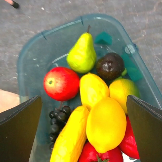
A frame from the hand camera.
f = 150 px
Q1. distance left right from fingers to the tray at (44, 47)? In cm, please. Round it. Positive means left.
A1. +10

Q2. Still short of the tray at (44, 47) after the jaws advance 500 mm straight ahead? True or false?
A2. false

